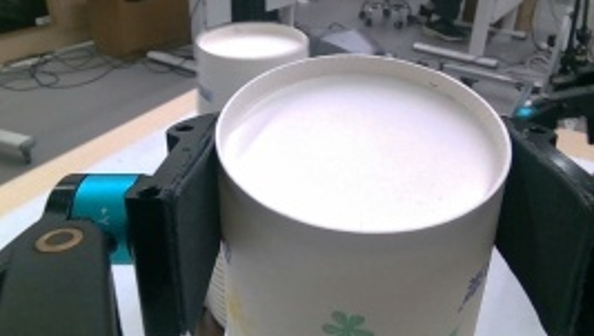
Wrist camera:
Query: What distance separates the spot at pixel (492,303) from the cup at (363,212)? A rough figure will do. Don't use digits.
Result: Twelve inches
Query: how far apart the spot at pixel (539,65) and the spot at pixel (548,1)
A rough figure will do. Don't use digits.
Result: Twenty-eight inches
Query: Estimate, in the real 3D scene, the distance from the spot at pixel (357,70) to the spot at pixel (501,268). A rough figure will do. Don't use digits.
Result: Twelve inches
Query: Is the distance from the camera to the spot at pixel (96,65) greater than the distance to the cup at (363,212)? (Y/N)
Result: Y
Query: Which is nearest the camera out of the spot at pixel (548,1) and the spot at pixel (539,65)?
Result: The spot at pixel (539,65)
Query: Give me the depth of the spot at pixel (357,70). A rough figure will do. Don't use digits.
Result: Five inches
